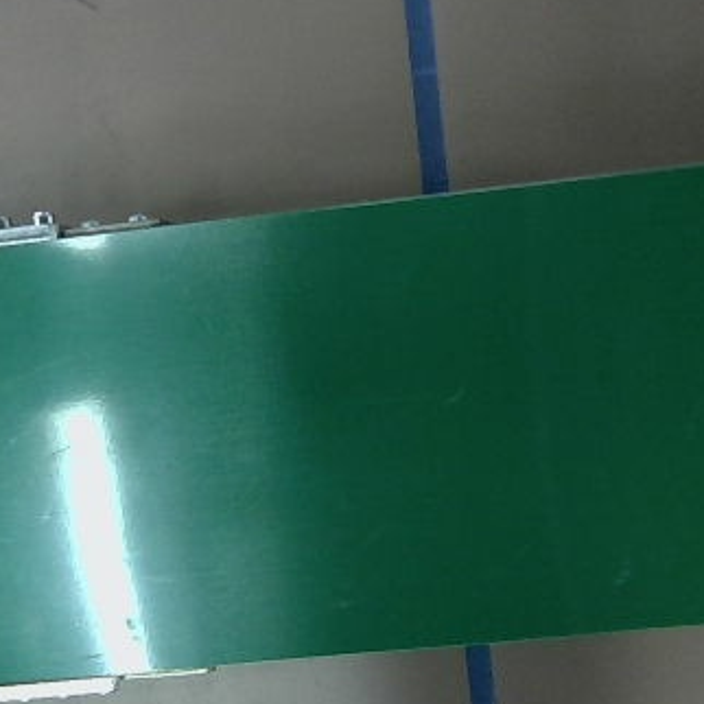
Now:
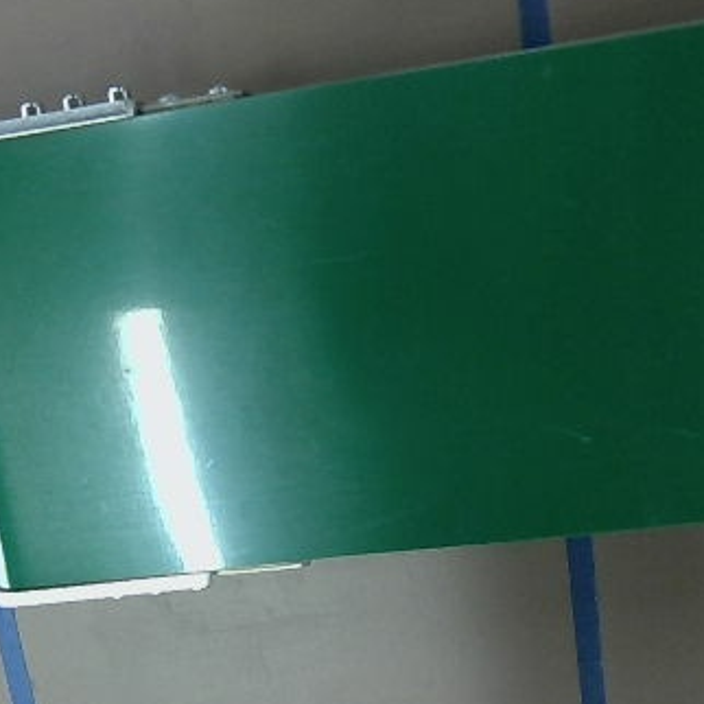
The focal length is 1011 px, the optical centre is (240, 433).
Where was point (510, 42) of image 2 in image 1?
[412, 184]
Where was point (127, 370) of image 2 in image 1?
[50, 475]
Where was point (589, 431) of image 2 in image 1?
[480, 546]
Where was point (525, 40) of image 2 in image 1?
[425, 182]
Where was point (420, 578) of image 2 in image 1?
[326, 684]
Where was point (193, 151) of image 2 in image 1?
[113, 273]
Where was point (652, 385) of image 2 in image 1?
[538, 504]
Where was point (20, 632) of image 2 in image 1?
out of view
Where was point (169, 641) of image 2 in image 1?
out of view
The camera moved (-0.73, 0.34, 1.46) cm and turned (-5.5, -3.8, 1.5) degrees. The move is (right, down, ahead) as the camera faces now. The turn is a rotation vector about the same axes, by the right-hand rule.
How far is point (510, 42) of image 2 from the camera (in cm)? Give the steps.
Match in image 1: (412, 184)
Lens distortion: small
With the camera's turn undone = (412, 184) rotated by (5.5, 3.8, -1.5) degrees = (480, 68)
Parallax in x = 480 − 510 = -30 px
Pixels from centre = 480 − 240 = 240 px
Depth = (focal length × move right − pixels from centre × move ahead) ÷ parallax = (1011 × (-0.73) − 240 × 1.46) ÷ (-30) = (-738.03 − 350.4) ÷ (-30) = -1088.43 ÷ (-30) = 36.3 cm
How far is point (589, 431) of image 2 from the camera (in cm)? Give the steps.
Match in image 1: (480, 546)
Lens distortion: small
With the camera's turn undone = (480, 546) rotated by (5.5, 3.8, -1.5) degrees = (552, 442)
Parallax in x = 552 − 589 = -37 px
Pixels from centre = 552 − 240 = 312 px
Depth = (focal length × move right − pixels from centre × move ahead) ÷ parallax = (1011 × (-0.73) − 312 × 1.46) ÷ (-37) = (-738.03 − 455.52) ÷ (-37) = -1193.55 ÷ (-37) = 32.3 cm
